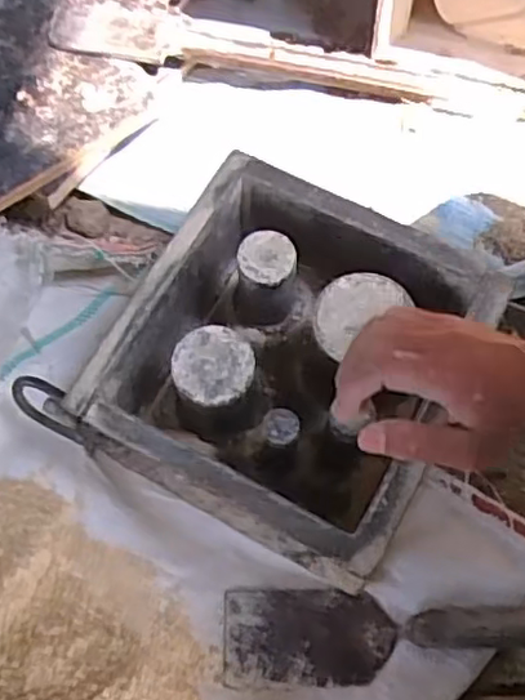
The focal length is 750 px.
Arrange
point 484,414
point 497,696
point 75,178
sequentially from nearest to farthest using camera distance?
point 484,414 < point 497,696 < point 75,178

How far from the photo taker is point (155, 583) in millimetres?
575

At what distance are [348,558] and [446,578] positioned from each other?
13.4cm

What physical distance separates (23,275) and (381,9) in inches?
15.92

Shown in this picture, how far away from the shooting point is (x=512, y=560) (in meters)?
0.559

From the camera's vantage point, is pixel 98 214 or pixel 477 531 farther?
pixel 98 214

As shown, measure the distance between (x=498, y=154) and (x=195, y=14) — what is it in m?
0.334

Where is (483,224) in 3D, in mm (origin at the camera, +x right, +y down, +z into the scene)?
(203, -115, 691)

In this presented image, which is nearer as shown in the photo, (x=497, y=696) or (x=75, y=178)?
(x=497, y=696)

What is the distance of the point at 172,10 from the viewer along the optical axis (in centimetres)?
76.6

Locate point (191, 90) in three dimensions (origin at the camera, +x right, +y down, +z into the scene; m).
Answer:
(-0.068, -0.252, 0.741)

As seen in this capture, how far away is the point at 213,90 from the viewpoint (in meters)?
0.742

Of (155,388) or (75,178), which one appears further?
(75,178)

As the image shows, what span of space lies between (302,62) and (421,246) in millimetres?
275

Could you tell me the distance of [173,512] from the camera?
60.9 cm

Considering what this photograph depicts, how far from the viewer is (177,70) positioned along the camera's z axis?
726mm

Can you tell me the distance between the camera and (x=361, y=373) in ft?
1.315

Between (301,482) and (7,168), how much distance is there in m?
0.365

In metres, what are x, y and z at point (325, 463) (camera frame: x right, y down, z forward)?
(0.049, 0.088, 0.582)

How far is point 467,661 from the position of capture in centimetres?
53.7

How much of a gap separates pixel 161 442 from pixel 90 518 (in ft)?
0.442

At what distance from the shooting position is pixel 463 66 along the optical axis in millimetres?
732

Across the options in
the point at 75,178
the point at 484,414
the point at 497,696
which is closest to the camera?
the point at 484,414
